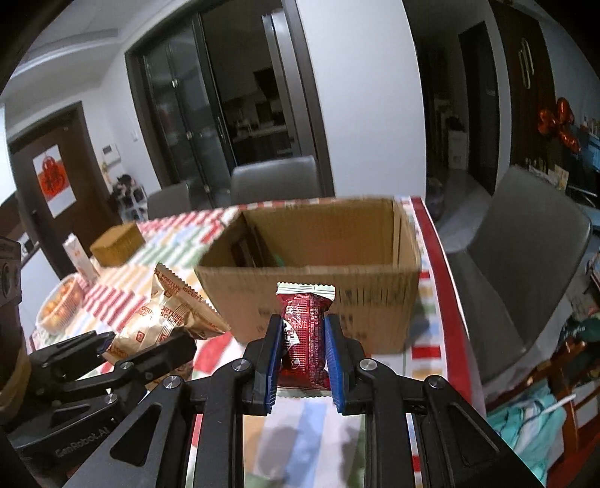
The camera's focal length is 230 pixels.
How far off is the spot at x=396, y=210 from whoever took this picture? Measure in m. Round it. around 0.27 metres
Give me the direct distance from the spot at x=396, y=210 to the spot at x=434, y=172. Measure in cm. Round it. around 309 centimetres
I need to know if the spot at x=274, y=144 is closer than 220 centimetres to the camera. no
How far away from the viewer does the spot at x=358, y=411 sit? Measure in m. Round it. around 0.07 metres
